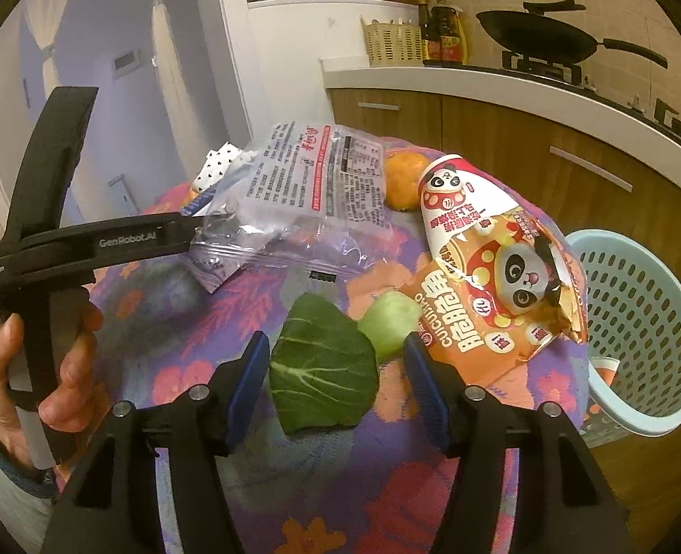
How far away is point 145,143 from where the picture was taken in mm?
1376

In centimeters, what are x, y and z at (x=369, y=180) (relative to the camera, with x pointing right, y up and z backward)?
(2.1, 6.8, -18.9)

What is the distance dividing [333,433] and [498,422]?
7.4cm

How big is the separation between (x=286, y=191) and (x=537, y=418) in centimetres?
16.0

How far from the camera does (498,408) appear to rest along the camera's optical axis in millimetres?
64

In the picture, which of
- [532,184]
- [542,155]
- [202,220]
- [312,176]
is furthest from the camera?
[532,184]

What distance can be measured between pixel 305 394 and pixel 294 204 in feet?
0.331

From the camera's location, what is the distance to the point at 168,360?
15.0cm

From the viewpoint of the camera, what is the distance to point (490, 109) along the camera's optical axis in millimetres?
346

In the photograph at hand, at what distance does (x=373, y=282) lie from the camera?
0.172 m

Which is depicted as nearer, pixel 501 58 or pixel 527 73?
pixel 527 73

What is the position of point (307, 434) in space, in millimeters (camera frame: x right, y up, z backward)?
(-15, -71, -110)

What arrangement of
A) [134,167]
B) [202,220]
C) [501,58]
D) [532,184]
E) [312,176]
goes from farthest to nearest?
[134,167] > [501,58] > [532,184] > [312,176] > [202,220]

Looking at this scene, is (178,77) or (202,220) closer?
(202,220)

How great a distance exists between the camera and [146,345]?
0.532 feet

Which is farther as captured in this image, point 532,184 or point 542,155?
point 532,184

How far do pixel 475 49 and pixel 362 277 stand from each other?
1073 mm

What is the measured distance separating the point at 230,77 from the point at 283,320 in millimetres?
730

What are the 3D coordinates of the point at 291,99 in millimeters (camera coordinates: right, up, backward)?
(-132, 477, -634)

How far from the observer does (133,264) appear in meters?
0.248

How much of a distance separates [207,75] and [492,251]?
3.419 ft

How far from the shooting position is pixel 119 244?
0.090 m

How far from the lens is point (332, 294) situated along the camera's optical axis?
0.171 metres
